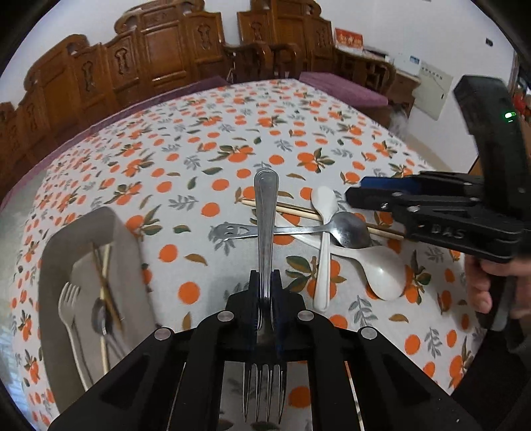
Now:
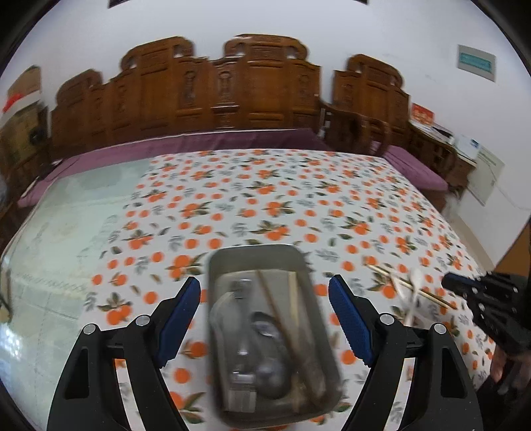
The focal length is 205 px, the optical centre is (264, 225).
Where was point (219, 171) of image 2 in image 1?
[95, 151]
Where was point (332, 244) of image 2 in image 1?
[192, 185]
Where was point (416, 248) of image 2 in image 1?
[332, 161]
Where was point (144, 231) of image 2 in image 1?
[35, 240]
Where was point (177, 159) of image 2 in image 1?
[66, 155]
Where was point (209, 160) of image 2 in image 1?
[92, 143]
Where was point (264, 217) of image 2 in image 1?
[121, 181]
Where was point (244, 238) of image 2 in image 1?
hidden
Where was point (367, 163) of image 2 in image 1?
[270, 86]
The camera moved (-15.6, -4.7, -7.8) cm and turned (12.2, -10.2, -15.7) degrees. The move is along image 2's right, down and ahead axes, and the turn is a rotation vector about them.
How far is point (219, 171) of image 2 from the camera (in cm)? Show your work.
In image 1: (95, 151)
Lens distortion: too large to triangulate
Estimated depth ≈ 50.4 cm
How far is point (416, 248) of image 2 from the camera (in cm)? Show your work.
In image 1: (332, 161)
Lens distortion: too large to triangulate
Estimated depth ≈ 34.4 cm
